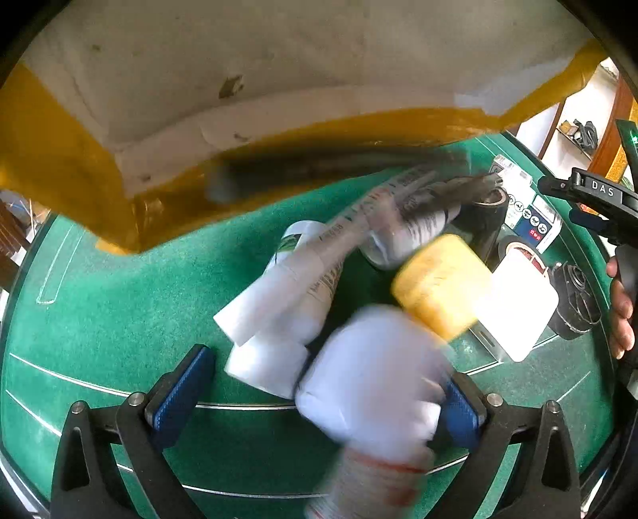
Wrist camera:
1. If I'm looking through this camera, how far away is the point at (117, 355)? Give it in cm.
Around 10.7 cm
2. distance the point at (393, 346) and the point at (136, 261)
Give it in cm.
Around 17.7 cm
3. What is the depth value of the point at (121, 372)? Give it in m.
Around 0.102 m
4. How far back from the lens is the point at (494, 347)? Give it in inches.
Around 4.0 in
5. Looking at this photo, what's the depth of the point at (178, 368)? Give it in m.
Around 0.086 m
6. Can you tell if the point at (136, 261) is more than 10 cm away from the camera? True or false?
True
